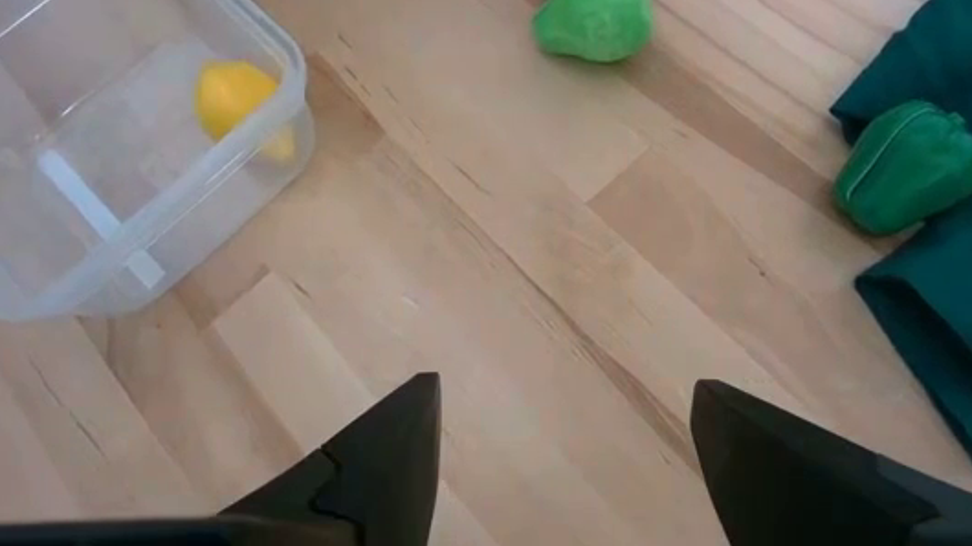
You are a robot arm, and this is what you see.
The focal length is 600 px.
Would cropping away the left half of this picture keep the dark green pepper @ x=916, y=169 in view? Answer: yes
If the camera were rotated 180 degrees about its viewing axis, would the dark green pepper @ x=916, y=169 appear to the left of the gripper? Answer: yes
